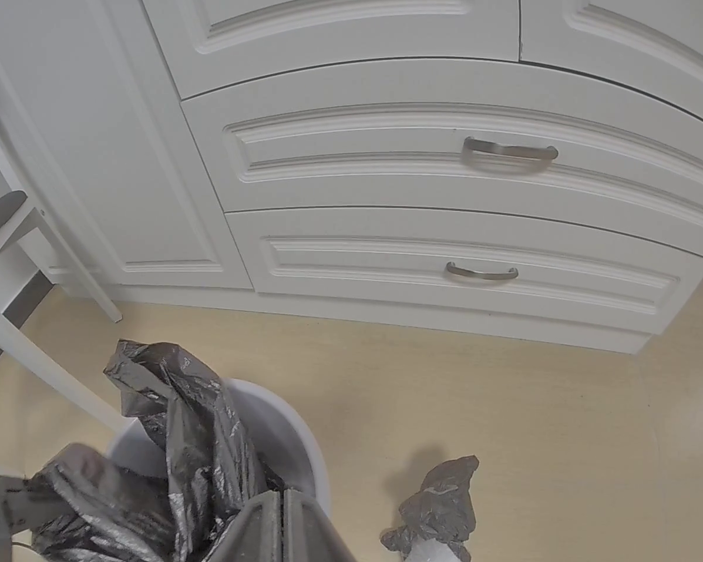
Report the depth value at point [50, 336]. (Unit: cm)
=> Point [50, 336] sits about 64.9 cm away.
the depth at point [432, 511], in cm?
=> Depth: 26.7 cm.
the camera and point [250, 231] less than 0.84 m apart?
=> yes
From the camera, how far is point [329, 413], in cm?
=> Somewhere near 47.8 cm.
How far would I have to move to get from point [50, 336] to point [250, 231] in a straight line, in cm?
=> Close to 82.3 cm.
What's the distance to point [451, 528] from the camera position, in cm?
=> About 25.8 cm.
